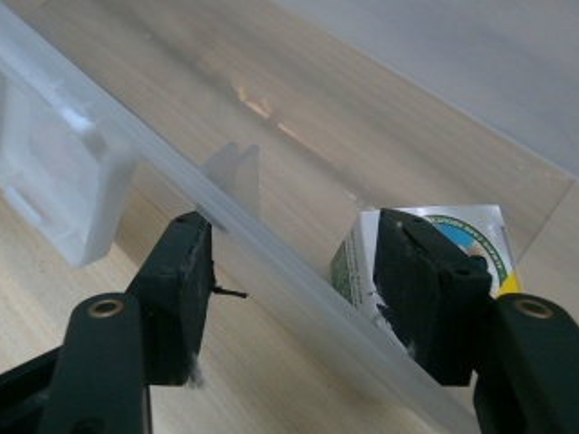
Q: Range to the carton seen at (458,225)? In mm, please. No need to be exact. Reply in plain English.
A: The depth is 124 millimetres.
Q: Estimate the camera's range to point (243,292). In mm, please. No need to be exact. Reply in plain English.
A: Depth: 179 millimetres.
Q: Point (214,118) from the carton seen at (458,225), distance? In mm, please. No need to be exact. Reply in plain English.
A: Estimated: 141 millimetres.
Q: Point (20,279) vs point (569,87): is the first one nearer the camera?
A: yes
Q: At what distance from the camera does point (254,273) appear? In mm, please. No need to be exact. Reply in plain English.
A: It's roughly 182 millimetres from the lens.
